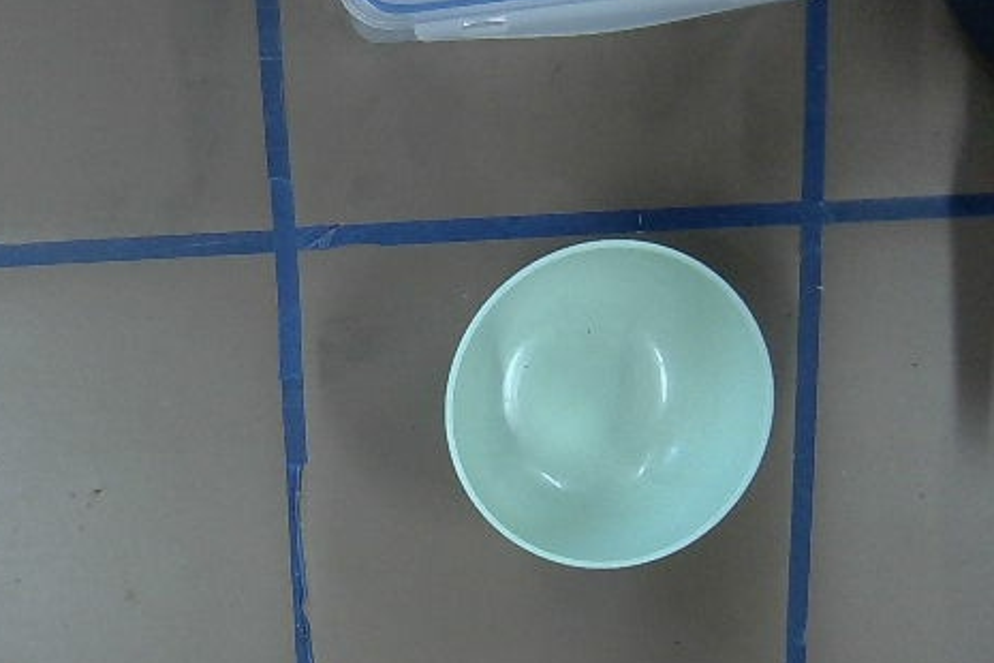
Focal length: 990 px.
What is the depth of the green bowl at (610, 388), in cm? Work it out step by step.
Physical size ≈ 13.6 cm
Edge pixels: (609, 240), (609, 567)
Apparent size = 567 - 240 = 327 px
Depth = focal length * physical size / apparent size = 990 * 13.6 / 327 = 41.2 cm
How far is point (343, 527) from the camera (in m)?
0.471
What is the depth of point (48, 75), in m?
0.431
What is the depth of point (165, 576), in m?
0.473
